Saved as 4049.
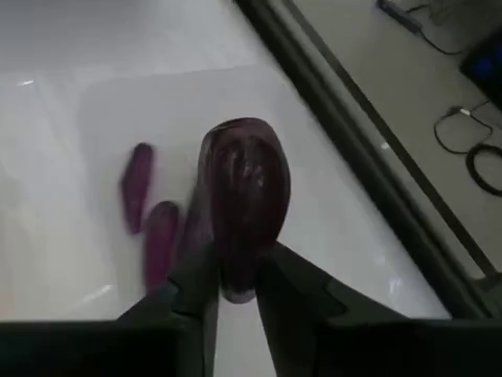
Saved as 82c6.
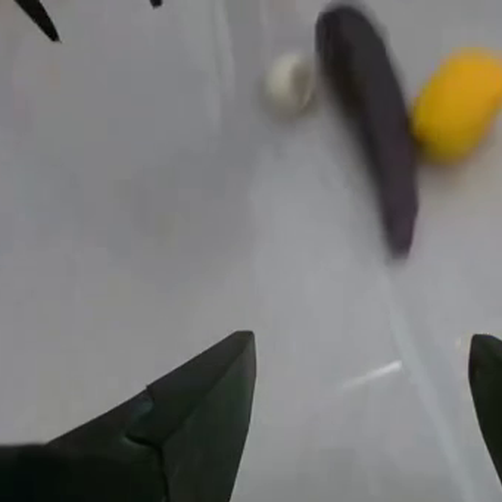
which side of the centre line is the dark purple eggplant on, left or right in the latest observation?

right

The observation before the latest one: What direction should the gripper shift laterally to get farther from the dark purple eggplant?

right

